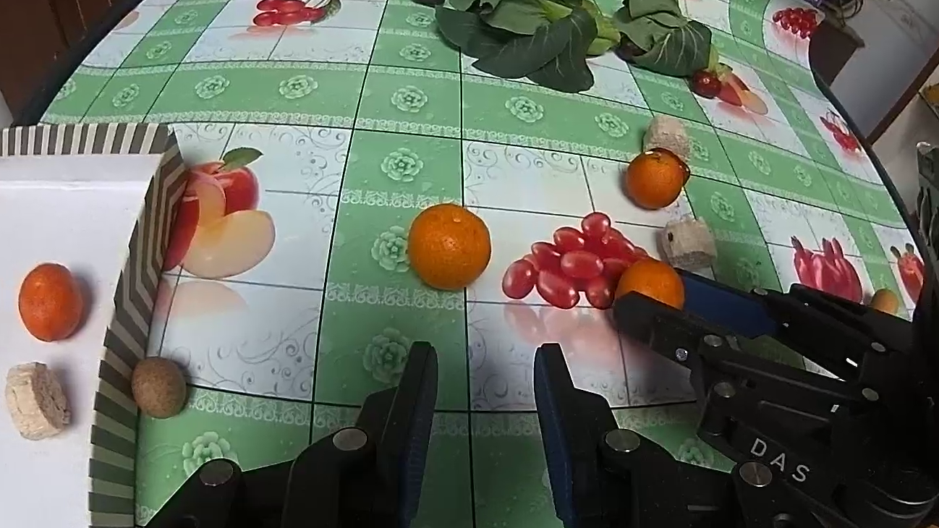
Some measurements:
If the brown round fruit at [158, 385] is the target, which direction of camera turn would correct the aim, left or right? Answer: left
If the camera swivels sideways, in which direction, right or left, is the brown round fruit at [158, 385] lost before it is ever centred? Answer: right
